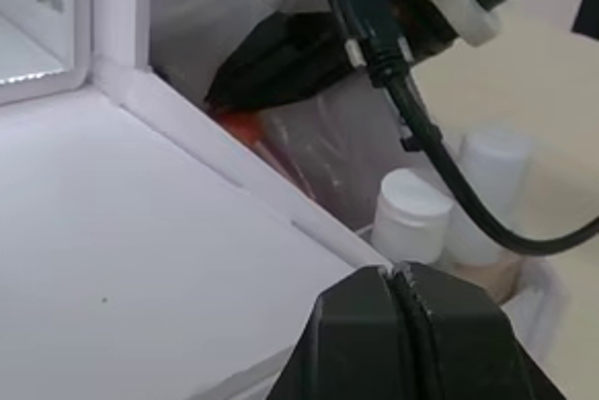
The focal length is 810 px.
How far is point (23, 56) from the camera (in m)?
0.241
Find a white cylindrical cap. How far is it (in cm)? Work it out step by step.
Pixel: (411, 218)
Edges: (375, 209), (445, 225)
Span in the image = √((445 - 375)² + (225 - 209)²) = 72 px
Physical span ≈ 2.1 cm
Depth = focal length × physical span / span in the image = 810 × 2.1 / 72 = 23.6 cm
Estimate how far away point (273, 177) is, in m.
0.213
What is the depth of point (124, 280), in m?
0.180
